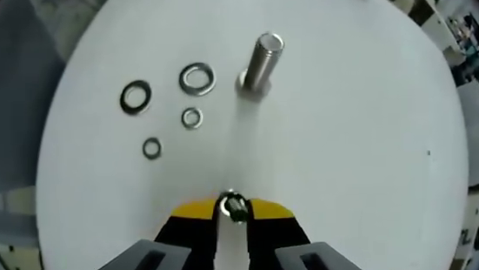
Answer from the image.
Q1. In the image, to move the small washer at (x=189, y=111) to the outer steel washer at (x=203, y=67), is the direction down or up?
A1. up

Q2. Assess: is the outer steel washer at (x=203, y=67) narrow enough for a finger spread of 55 mm? Write 1 for yes and 0 for no.
A2. 1

